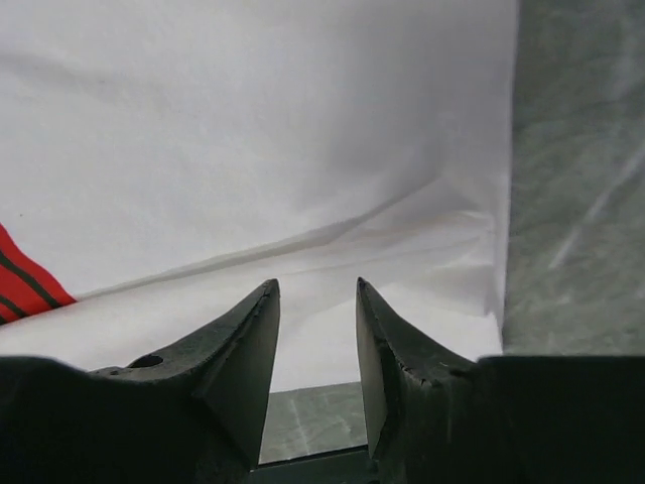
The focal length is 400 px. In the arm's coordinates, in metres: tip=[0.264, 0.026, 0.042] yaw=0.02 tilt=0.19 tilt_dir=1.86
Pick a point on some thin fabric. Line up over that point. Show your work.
Thin fabric: pixel (200, 150)
Spot straight below the gripper: (323, 231)
Error right in the image: about -0.047 m
Error up in the image: about 0.039 m
Image right, in the arm's axes = (cos(yaw), sin(yaw)) = (cos(0.02), sin(0.02)) = (1.000, 0.020)
Image up, in the arm's axes = (-sin(yaw), cos(yaw)) = (-0.020, 1.000)
Move = error right * image right + error up * image up = -0.047 * (1.000, 0.020) + 0.039 * (-0.020, 1.000) = (-0.048, 0.038) m
Goal = tip + move = (0.264, 0.026) + (-0.048, 0.038) = (0.216, 0.064) m
Distance to move = sqrt((-0.048)^2 + 0.038^2) = 0.061 m
Already lined up (within 0.02 m)? 0.061 >= 0.02, so no
